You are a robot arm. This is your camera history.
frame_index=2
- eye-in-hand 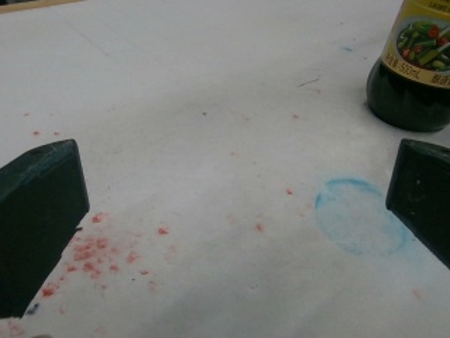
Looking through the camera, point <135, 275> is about 7 inches away.
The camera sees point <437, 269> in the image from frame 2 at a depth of 7 inches.
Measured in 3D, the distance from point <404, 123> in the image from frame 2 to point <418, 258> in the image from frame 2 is 5 inches.
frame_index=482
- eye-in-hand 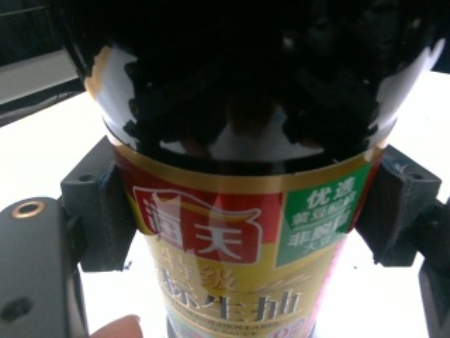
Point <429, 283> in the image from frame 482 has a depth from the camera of 3 inches.
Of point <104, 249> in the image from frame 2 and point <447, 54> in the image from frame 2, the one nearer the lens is point <104, 249> in the image from frame 2.
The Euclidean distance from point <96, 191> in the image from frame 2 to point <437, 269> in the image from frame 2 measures 9 inches.
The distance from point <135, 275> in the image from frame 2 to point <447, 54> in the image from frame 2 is 10 inches.
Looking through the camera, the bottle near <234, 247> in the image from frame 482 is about 3 inches away.
